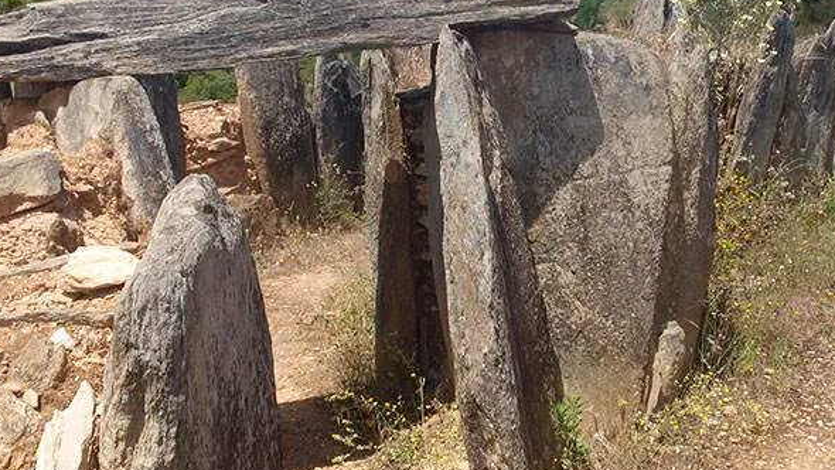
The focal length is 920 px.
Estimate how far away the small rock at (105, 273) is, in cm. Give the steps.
Endpoints: (61, 269), (135, 269)
Actual size ≈ 30.7 cm
Size in pixels = 135 − 61 = 74 px
Distance from the camera = focal length × actual size / size in pixels = 920 × 30.7 / 74 = 381.7 cm
